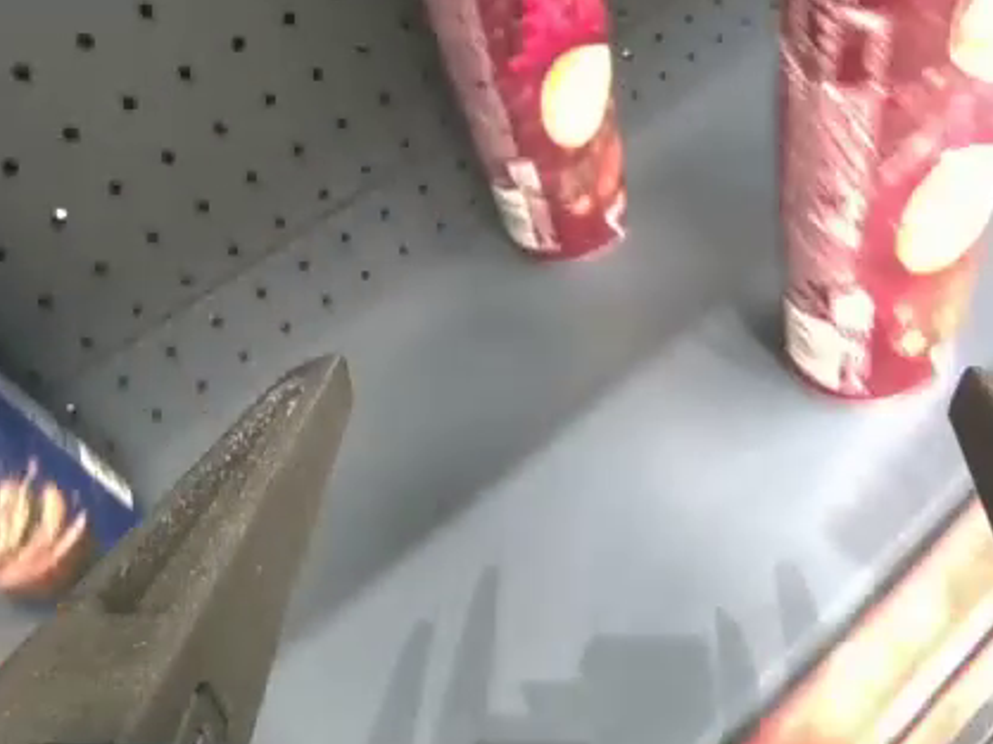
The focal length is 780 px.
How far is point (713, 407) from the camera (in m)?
0.33
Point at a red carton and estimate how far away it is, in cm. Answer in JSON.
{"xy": [528, 55], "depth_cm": 32.4}
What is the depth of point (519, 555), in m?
0.30
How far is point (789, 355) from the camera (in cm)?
33.1
